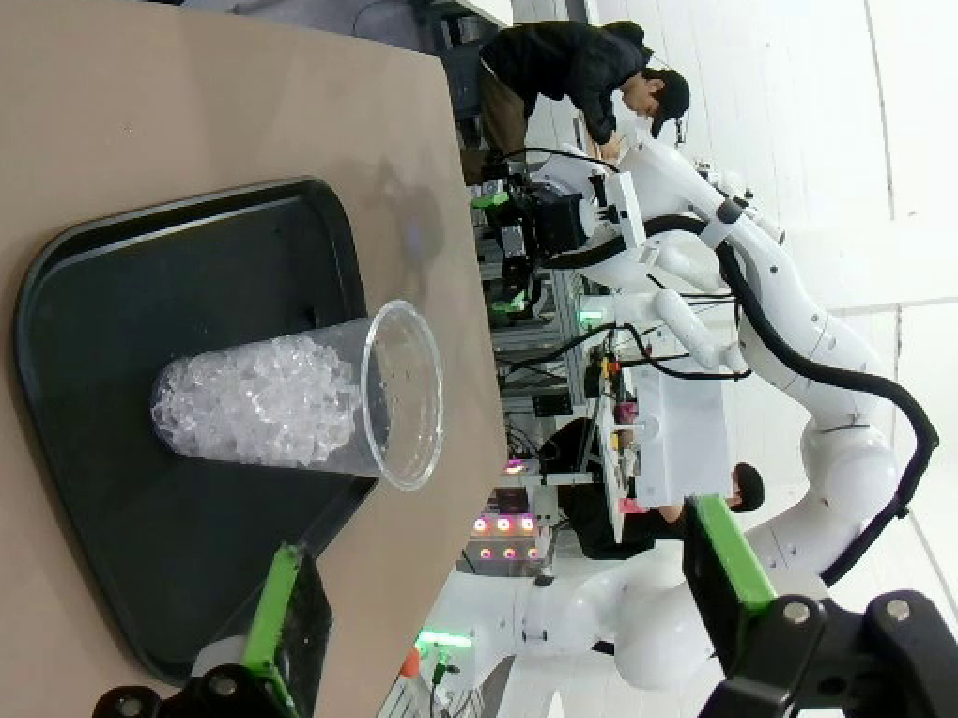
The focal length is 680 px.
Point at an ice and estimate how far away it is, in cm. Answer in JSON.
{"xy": [277, 401], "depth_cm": 30.9}
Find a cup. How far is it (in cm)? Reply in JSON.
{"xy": [342, 397], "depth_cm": 29.5}
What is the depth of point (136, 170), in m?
0.339
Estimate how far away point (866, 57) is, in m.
3.284
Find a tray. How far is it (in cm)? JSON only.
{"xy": [134, 290], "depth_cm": 33.8}
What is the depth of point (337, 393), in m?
0.296
